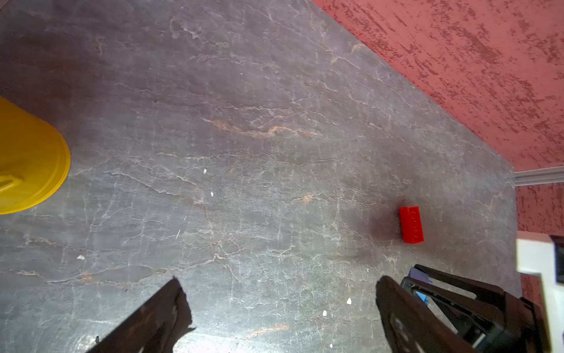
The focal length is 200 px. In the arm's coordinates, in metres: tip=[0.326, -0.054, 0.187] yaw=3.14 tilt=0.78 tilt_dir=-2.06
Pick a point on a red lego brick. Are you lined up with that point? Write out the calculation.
Red lego brick: pixel (410, 216)
Spot straight below the gripper: (222, 244)
Gap right in the image ≈ 0.341 m
Gap up in the image ≈ 0.033 m
Image right, in the arm's axes = (cos(yaw), sin(yaw)) = (cos(3.14), sin(3.14)) = (-1.000, 0.002)
Image up, in the arm's axes = (-sin(yaw), cos(yaw)) = (-0.002, -1.000)
Move = gap right · image right + gap up · image up = 0.341 · (-1.000, 0.002) + 0.033 · (-0.002, -1.000) = (-0.341, -0.032) m
Goal = tip + move = (0.326, -0.054) + (-0.341, -0.032) = (-0.015, -0.086) m
Distance to move = √((-0.341)² + (-0.032)²) = 0.342 m
Lined up (within 0.02 m)? 0.342 ≥ 0.02, so no
